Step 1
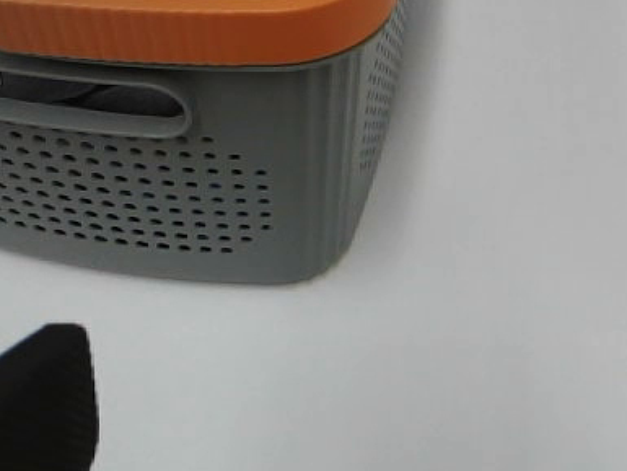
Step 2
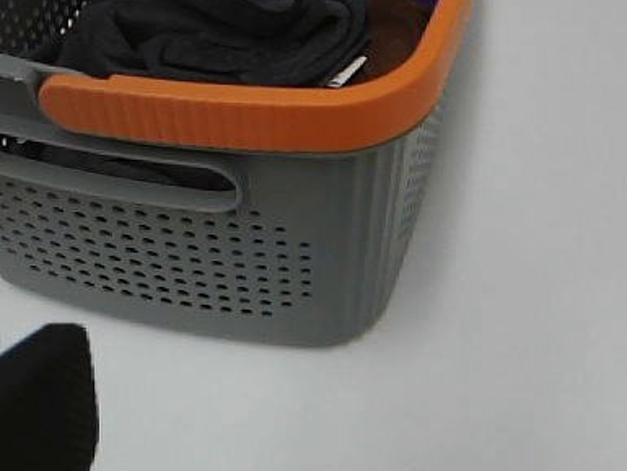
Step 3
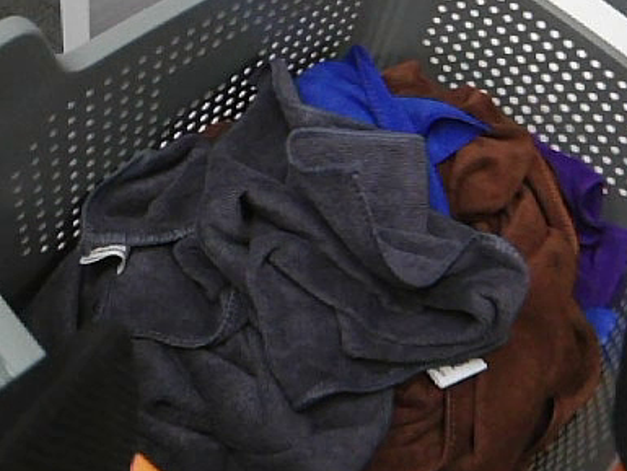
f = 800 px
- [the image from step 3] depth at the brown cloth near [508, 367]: 39.1 cm
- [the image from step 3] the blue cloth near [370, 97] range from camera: 46.7 cm
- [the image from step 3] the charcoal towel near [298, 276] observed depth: 38.3 cm
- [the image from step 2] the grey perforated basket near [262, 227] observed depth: 35.0 cm
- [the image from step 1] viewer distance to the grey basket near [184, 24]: 27.0 cm
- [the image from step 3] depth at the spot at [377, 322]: 38.7 cm
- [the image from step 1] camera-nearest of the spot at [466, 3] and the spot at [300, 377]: the spot at [300, 377]
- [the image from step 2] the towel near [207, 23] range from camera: 45.5 cm
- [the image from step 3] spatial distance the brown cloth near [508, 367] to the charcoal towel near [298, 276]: 11.1 cm
